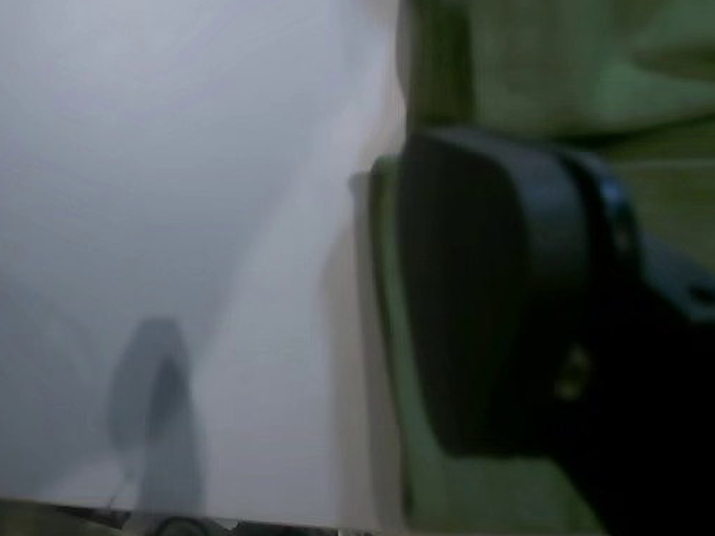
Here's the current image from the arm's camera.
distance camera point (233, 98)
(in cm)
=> I'd say 23.6 centimeters.
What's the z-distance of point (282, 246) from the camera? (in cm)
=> Its depth is about 23.7 centimeters.
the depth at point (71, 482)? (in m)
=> 0.234 meters from the camera.
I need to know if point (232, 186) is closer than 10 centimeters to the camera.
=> Nope
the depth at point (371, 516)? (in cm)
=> It's 24.0 centimeters away.
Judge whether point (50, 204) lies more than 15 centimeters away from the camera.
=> Yep
